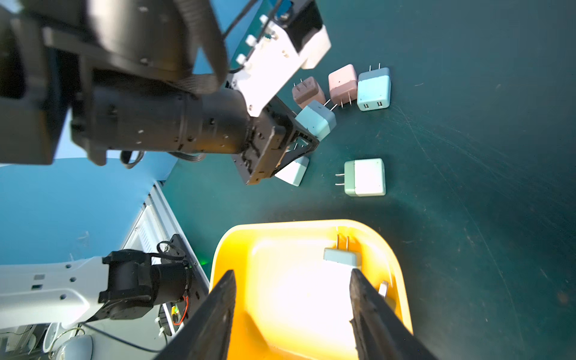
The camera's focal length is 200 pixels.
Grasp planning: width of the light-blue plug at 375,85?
42 mm.

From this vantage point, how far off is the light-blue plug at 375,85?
277 mm.

